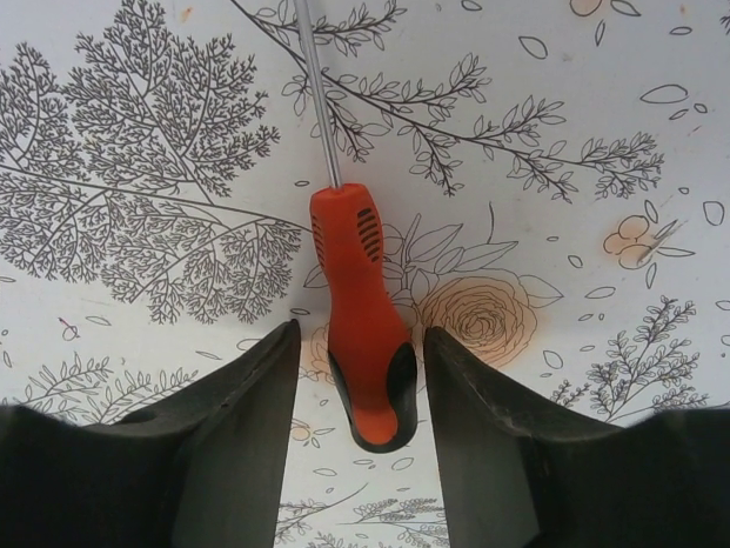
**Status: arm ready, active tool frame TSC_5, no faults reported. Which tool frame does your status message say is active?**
TSC_5

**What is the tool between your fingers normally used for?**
It is used for turning screws to tighten or loosen them.

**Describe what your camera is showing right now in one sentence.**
A screwdriver with a red-orange and black handle lies on a white surface printed with leafy branches and flowers, with my two dark gripper fingers on either side of its handle.

**Which of the point at (602, 149) and the point at (487, 299) is at the front, depth-wise? Answer in JSON.**
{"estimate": "point at (602, 149)"}

**Please determine whether the point at (301, 354) is closer to the camera than the screwdriver located at (362, 314). Answer in JSON.**
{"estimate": false}

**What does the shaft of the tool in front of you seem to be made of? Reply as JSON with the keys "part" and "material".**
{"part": "shaft", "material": "metal"}

